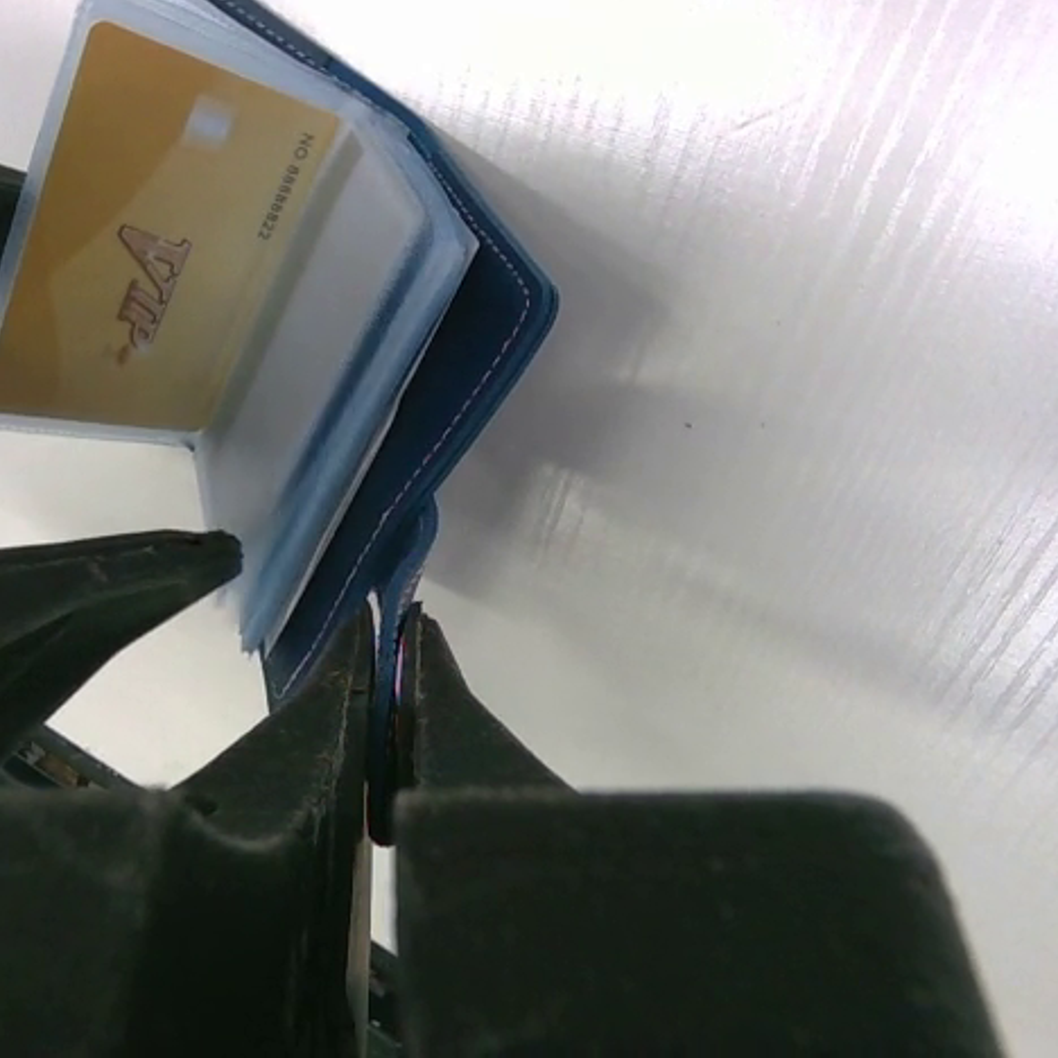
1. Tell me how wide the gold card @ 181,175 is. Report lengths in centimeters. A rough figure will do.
Just about 5 centimeters.
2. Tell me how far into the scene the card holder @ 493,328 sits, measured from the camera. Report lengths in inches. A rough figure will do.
It's 6 inches away.
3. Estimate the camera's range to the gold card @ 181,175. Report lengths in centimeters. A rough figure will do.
Roughly 17 centimeters.
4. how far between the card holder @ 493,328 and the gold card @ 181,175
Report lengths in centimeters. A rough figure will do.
7 centimeters
